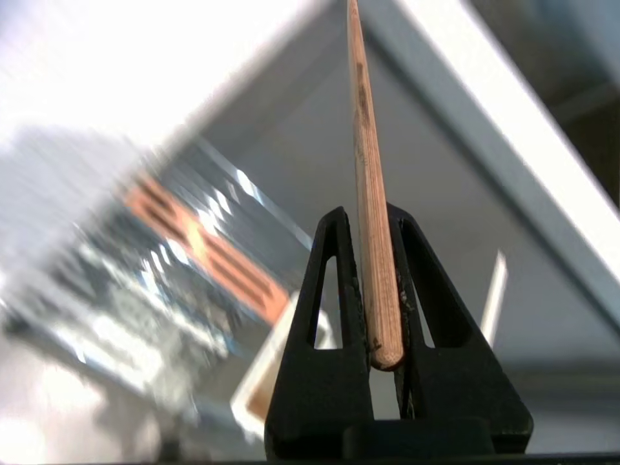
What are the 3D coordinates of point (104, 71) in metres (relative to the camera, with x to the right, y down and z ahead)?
(-0.109, -0.086, 0.233)

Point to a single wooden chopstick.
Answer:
(369, 194)

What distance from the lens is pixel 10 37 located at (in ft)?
0.694

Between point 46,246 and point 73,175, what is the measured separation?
0.118 feet

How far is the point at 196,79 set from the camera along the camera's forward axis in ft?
0.862

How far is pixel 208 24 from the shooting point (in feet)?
0.926

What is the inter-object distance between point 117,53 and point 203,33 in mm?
61

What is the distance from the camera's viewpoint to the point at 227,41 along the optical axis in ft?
0.938

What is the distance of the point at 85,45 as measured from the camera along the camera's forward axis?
0.759ft

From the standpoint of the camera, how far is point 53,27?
0.739 feet

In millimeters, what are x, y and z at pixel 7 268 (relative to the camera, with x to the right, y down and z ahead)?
(-130, 16, 189)

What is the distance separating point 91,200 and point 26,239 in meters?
0.031

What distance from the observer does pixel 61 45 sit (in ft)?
0.736

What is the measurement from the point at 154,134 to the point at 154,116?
0.011 metres

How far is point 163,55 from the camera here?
25.6 centimetres
